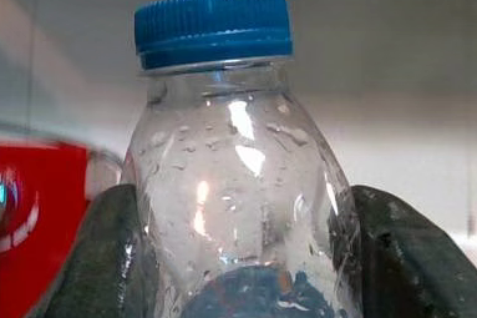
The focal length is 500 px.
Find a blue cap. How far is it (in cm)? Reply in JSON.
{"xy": [232, 24], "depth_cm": 7.8}
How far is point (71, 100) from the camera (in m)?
0.62
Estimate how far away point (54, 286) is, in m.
0.07
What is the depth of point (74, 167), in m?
0.40
